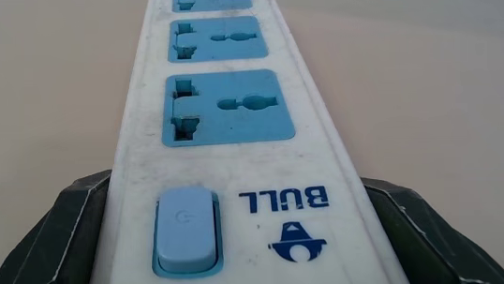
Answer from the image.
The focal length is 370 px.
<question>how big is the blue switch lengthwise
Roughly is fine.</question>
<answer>17 millimetres</answer>
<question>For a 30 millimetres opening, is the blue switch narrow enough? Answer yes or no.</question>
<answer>yes</answer>
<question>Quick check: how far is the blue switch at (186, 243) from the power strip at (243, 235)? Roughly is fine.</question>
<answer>11 millimetres</answer>
